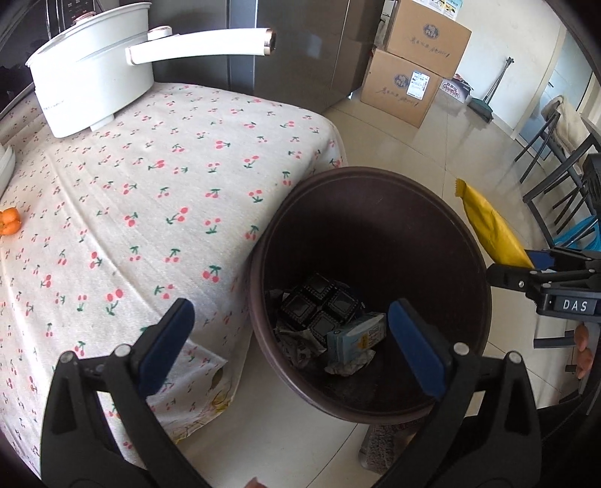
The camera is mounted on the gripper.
1. At which pixel can you see the dark brown round trash bin, and how far away, in inches? If it isn't there, say "n/a".
(465,240), 8.7in
2. What depth does the camera see the cherry-print cloth at (150,187) at? Answer in a sentence. If it isn't there, say "n/a".
The depth is 6.6in.
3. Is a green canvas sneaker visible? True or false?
false
4. how far away is the spot at (233,129) from the camera in this shot
Answer in a sentence.
The camera is 8.7in from the spot at (233,129).
